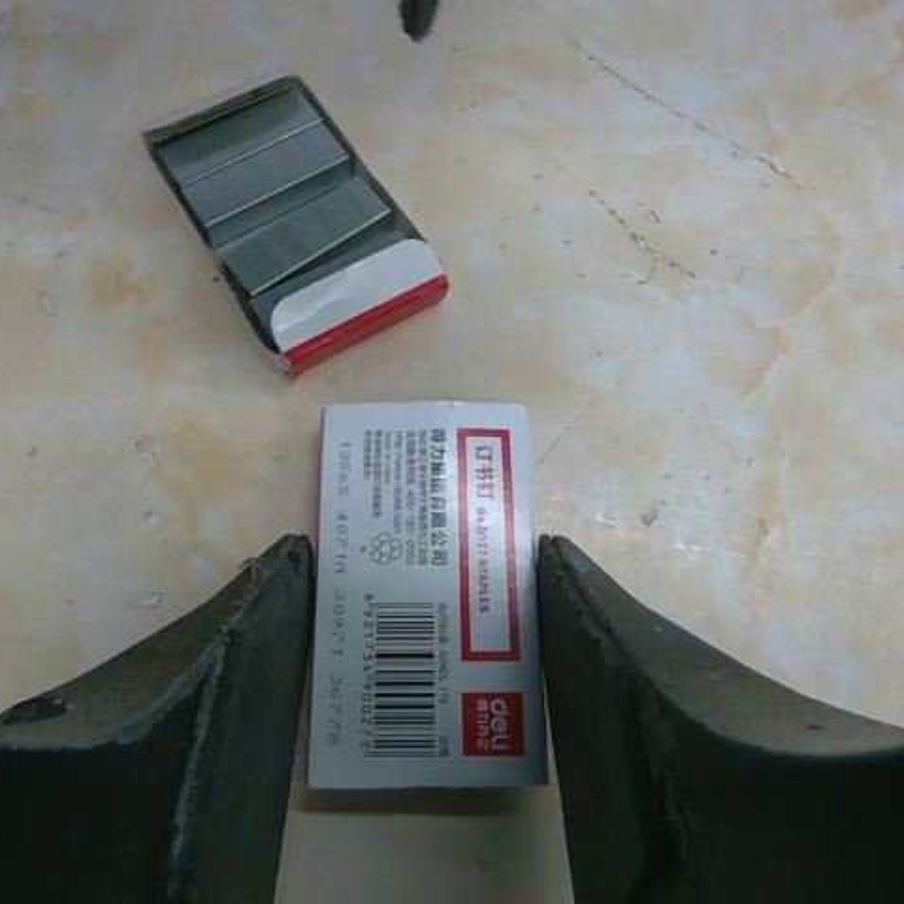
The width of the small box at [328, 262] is 0.04 m.
